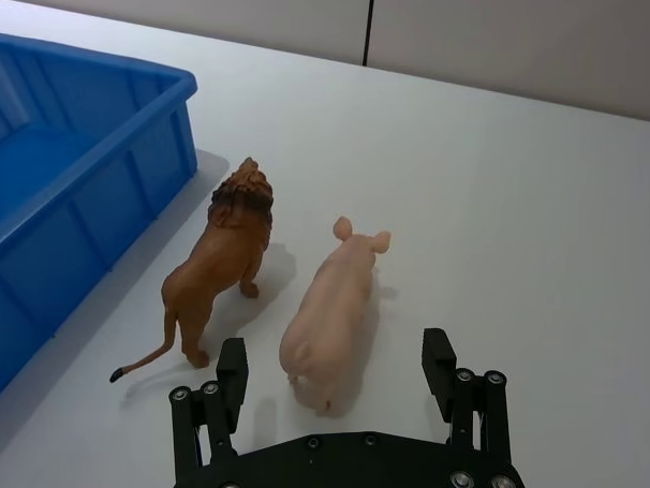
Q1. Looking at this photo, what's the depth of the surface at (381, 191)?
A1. about 31.6 cm

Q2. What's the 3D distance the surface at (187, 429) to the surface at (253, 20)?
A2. about 45.0 cm

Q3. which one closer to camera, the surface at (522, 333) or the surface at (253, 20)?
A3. the surface at (522, 333)

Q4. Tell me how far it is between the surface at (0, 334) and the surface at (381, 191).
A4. about 24.1 cm

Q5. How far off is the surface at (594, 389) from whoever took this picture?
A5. about 21.7 cm

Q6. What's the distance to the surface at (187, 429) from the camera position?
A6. about 13.4 cm

